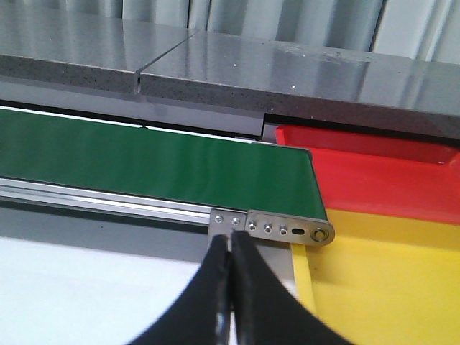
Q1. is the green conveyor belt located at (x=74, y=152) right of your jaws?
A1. nope

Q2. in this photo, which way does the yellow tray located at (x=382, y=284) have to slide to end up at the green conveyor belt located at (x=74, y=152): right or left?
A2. left

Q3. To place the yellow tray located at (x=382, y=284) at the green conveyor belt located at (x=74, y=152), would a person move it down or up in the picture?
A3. up

